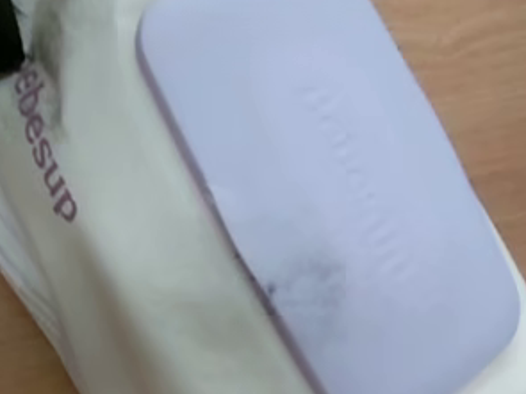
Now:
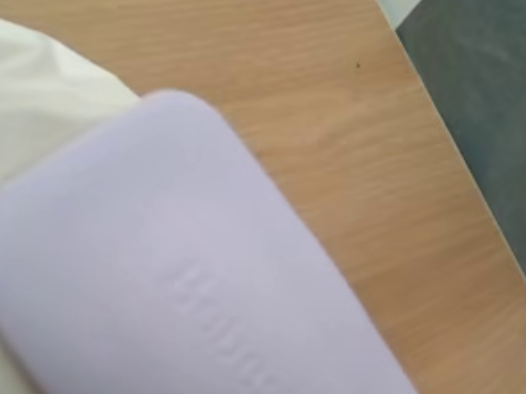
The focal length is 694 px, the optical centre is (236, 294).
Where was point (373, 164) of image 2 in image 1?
[504, 70]
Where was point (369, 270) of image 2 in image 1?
[491, 167]
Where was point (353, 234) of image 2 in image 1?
[479, 132]
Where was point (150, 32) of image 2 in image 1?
out of view
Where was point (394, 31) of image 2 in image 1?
out of view
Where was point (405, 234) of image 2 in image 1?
out of view
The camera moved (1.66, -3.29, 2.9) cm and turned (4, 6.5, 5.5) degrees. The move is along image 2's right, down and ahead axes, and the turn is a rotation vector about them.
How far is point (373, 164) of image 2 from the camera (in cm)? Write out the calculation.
Match in image 1: (504, 70)
Lens distortion: small
Corrected for the turn = (504, 70) rotated by (-4, -6.5, -5.5) degrees = (394, 109)
Disparity in y = 109 − 164 = -55 px
Pixels from centre = 109 − 294 = -185 px
Depth = (focal length × move down − pixels from centre × move ahead) / disparity = (694 × (-3.29) − (-185) × 2.9) / (-55) = (-2283.26 − (-536.5)) / (-55) = -1746.76 / (-55) = 31.8 cm
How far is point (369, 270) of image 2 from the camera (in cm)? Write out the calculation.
Match in image 1: (491, 167)
Lens distortion: small
Corrected for the turn = (491, 167) rotated by (-4, -6.5, -5.5) degrees = (392, 201)
Disparity in y = 201 − 270 = -69 px
Pixels from centre = 201 − 294 = -93 px
Depth = (focal length × move down − pixels from centre × move ahead) / disparity = (694 × (-3.29) − (-93) × 2.9) / (-69) = (-2283.26 − (-269.7)) / (-69) = -2013.56 / (-69) = 29.2 cm
